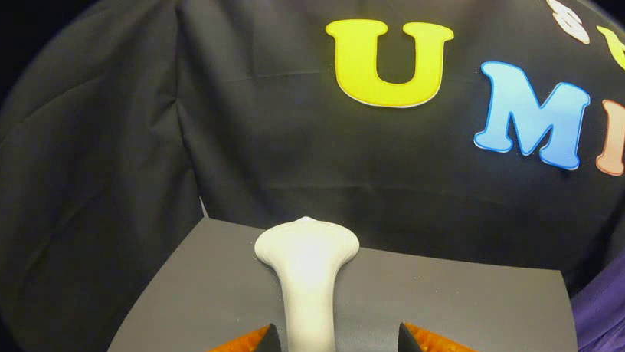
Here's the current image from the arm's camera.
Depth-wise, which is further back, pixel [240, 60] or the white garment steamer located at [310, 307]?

pixel [240, 60]

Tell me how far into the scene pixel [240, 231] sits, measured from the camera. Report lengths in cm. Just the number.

34.2

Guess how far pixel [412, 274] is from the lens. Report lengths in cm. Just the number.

24.4

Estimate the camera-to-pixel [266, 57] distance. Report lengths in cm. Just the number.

59.0

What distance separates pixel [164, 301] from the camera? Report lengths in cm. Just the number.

23.2

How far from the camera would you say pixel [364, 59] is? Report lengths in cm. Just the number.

59.5

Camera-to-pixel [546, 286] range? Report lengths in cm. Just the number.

18.3

